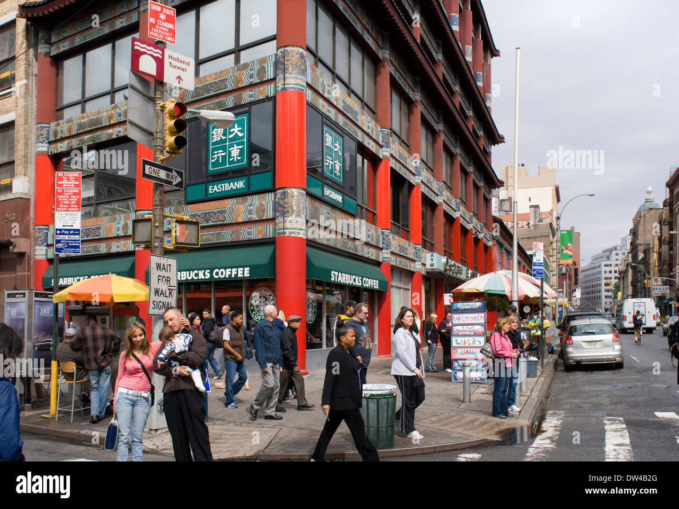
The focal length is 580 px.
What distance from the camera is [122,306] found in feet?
50.7

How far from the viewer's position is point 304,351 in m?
15.8

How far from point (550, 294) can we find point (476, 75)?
2508cm

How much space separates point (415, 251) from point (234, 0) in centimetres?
1333

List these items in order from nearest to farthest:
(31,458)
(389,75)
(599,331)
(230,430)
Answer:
(31,458) → (230,430) → (599,331) → (389,75)

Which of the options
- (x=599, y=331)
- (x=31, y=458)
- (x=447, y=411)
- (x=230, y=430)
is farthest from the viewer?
(x=599, y=331)

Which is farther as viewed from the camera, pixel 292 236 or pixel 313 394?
pixel 292 236

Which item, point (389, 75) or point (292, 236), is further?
point (389, 75)

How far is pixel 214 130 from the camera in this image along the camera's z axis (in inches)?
693

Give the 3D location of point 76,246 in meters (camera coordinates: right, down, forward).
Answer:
(-5.41, -0.17, 12.00)

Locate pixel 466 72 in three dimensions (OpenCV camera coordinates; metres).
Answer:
(7.77, -11.19, 35.95)

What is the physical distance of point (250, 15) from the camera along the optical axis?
56.9 ft

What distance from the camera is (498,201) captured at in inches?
2432

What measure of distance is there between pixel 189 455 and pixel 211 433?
311cm

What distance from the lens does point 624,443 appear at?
8.18 m

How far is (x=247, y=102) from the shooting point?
17.0m

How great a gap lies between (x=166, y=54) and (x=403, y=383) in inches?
239

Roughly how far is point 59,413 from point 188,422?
6.54 metres

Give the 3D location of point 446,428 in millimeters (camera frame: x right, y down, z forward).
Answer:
(1724, 2811, 9446)

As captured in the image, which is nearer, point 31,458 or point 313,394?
point 31,458

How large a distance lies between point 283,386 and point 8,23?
70.8ft

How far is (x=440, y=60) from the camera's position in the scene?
31934mm

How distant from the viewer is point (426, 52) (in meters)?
29.9
